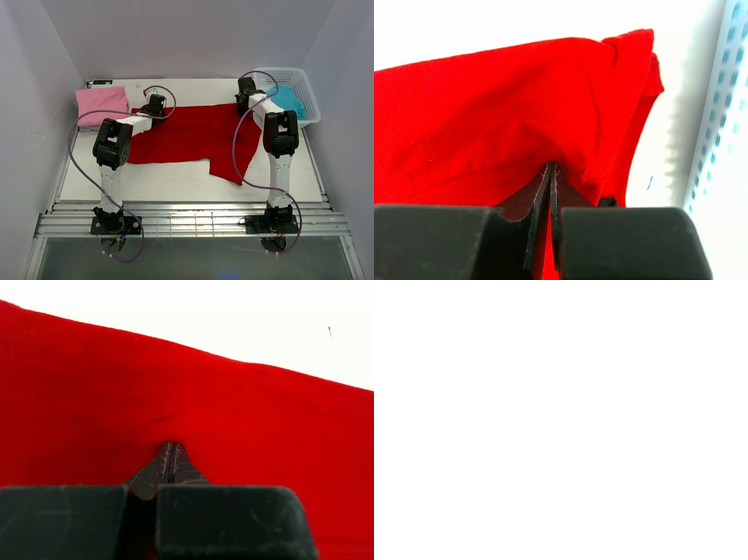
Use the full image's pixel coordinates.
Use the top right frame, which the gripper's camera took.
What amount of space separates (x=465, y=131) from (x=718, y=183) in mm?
142

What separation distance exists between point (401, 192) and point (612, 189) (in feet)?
0.443

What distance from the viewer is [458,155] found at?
139 mm

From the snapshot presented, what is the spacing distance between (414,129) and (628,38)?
13.1 centimetres

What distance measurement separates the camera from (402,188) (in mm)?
142

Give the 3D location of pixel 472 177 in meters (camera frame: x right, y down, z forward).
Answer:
(-0.056, 0.022, 0.144)

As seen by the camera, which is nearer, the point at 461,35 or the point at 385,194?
the point at 461,35

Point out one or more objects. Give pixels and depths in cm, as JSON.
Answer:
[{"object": "red t-shirt", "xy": [491, 110], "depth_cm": 13.3}]

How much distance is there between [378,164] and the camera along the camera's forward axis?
0.135 meters

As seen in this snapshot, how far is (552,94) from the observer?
0.132m

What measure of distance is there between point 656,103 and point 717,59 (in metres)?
0.039

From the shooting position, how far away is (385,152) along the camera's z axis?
0.133m

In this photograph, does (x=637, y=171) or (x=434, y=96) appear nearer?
(x=434, y=96)

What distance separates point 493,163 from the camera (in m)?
0.142

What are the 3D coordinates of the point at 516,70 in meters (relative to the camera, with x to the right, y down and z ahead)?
(-0.025, -0.040, 0.125)

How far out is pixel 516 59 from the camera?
122mm

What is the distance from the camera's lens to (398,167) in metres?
0.137
